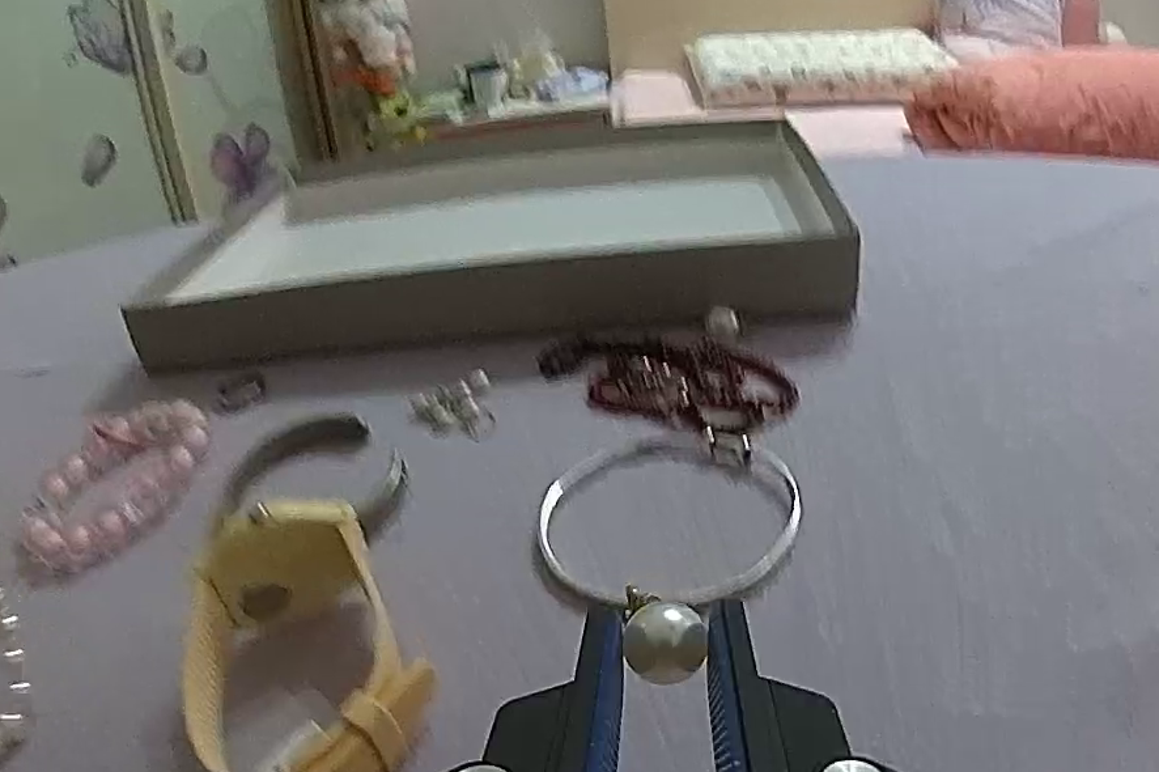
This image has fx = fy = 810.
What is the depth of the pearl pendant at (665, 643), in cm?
12.0
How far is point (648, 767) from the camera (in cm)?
15.7
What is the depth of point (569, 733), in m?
0.083
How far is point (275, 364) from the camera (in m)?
0.319
